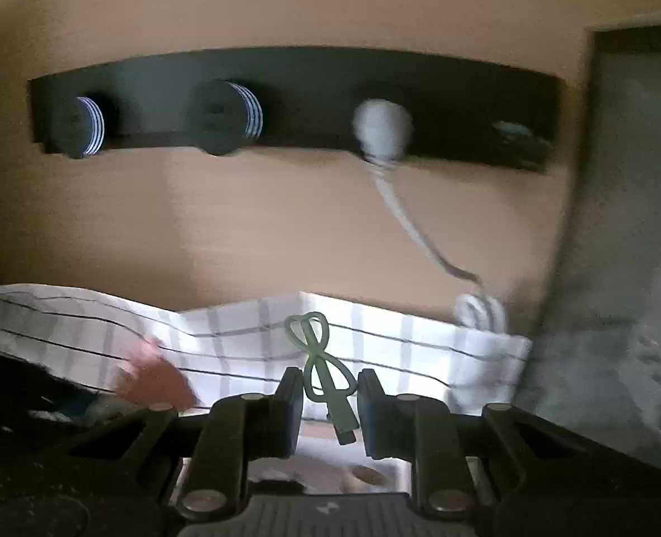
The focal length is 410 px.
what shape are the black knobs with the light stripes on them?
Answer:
round, like discs
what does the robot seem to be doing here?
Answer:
it's holding up a small green looped item, maybe to hang it on the dark strip on the wall.
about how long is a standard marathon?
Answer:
it's about 42 kilometres, or a bit over 26 miles.
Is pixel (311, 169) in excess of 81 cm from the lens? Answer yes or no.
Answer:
No
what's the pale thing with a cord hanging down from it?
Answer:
a plug with its cable
